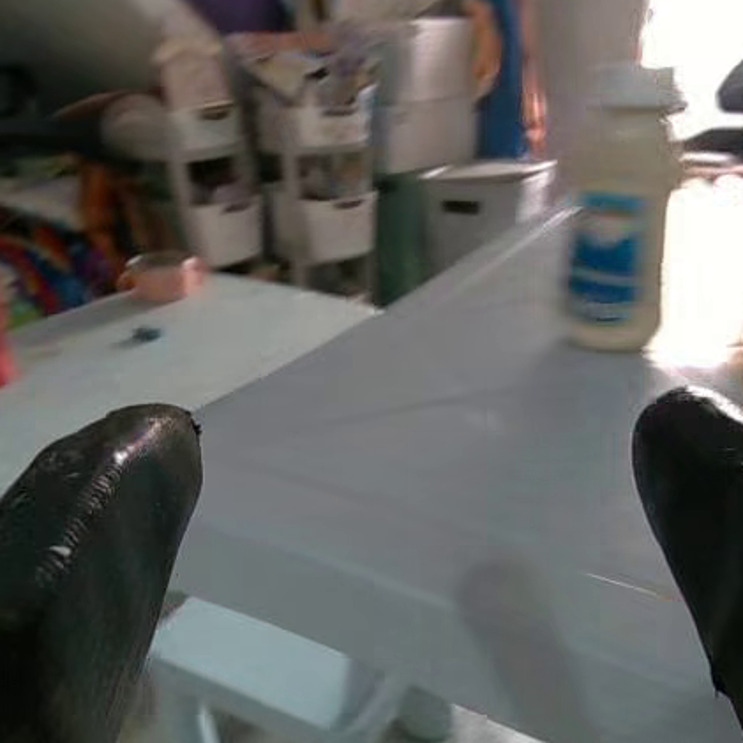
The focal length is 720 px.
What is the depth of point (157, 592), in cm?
8.9
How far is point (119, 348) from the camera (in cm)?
116.3
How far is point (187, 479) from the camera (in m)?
0.099
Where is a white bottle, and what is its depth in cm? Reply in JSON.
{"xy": [627, 165], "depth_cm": 35.6}
